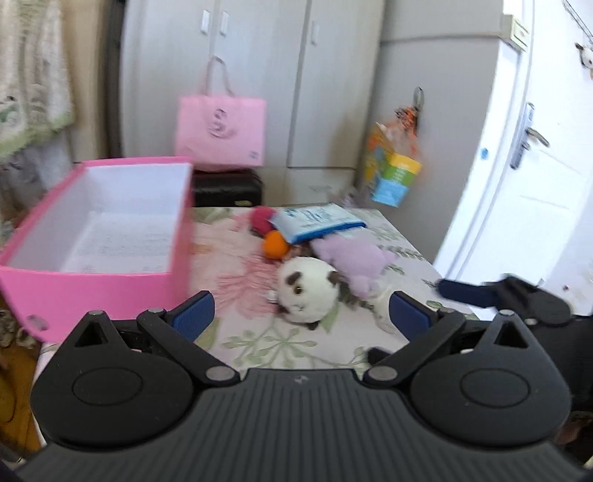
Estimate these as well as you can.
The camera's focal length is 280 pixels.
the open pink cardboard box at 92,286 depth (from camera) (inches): 7
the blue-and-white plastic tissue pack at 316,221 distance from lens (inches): 16
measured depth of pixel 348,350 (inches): 11
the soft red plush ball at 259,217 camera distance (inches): 17
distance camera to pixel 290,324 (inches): 12
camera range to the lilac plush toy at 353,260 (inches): 13
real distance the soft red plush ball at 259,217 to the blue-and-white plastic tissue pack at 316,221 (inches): 4
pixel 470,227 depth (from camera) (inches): 30
